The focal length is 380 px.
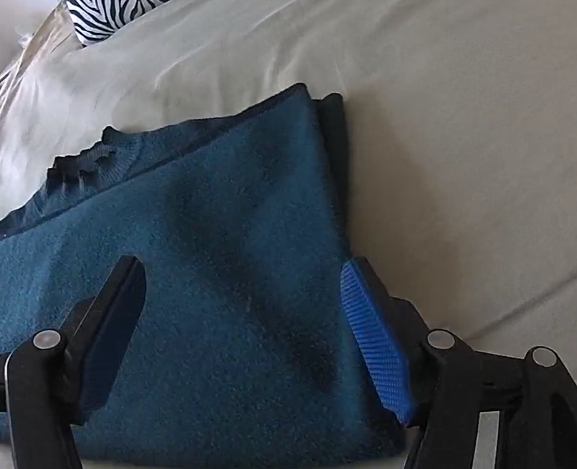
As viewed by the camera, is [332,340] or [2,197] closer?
[332,340]

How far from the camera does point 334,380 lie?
168mm

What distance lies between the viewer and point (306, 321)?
0.186 meters

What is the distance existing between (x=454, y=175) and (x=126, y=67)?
0.456 m

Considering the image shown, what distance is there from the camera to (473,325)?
6.48 inches

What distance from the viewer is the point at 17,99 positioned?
0.649 metres

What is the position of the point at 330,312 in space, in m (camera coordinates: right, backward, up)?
(0.020, -0.182, -0.038)

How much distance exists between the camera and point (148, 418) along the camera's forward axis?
19.2 cm

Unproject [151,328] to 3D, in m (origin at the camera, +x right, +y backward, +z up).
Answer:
(-0.083, -0.223, -0.060)

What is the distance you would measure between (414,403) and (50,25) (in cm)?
145.7

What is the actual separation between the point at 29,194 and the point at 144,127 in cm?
18.6

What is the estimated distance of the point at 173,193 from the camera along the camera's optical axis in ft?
0.908

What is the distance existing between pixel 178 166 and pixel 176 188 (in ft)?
0.077

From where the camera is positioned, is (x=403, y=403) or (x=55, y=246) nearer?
(x=403, y=403)

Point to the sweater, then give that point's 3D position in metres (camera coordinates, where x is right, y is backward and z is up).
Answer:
(189,261), at (-0.062, -0.239, -0.018)

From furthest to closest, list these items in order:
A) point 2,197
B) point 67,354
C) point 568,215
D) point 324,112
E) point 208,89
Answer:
point 2,197 → point 208,89 → point 324,112 → point 568,215 → point 67,354

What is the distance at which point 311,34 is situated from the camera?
1.065ft

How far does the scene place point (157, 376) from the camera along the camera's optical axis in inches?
8.07
